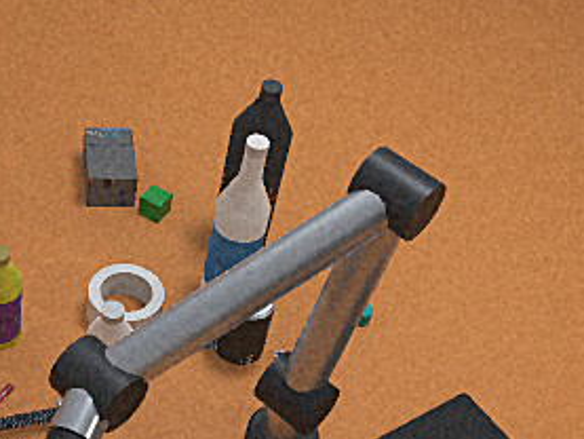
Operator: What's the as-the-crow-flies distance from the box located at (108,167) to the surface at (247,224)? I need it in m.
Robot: 0.32 metres
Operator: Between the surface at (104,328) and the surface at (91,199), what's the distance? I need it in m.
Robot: 0.38 metres
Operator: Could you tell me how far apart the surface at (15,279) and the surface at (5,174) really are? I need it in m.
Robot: 0.37 metres
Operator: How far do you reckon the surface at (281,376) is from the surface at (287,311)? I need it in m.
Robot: 0.29 metres
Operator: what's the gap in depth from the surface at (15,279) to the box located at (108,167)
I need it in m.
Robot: 0.28 metres
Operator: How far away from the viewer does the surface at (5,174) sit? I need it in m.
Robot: 1.70 metres
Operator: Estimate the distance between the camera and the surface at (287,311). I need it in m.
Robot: 1.61 metres
